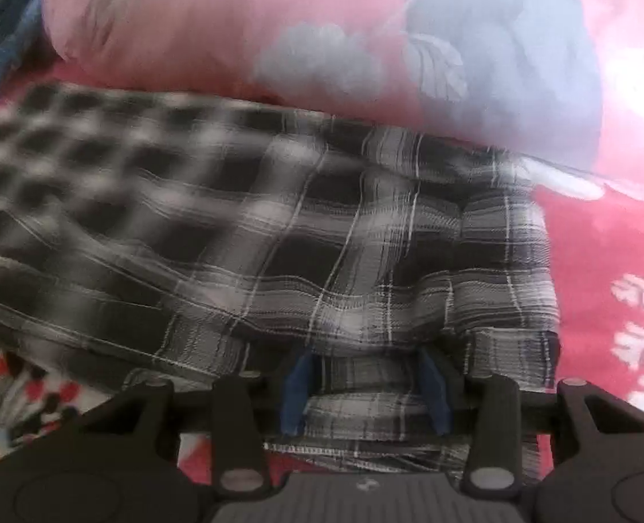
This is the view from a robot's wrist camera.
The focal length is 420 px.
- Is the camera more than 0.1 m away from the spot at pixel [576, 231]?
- yep
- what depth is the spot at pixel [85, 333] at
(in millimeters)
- Maybe 164 mm.
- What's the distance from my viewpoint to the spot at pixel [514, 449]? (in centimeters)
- Looks like 6.1 cm.
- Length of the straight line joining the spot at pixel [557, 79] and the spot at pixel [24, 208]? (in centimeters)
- Close to 38.1 cm.
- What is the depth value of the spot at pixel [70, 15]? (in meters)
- 0.365 m.
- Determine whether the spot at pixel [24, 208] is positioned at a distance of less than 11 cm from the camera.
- nope
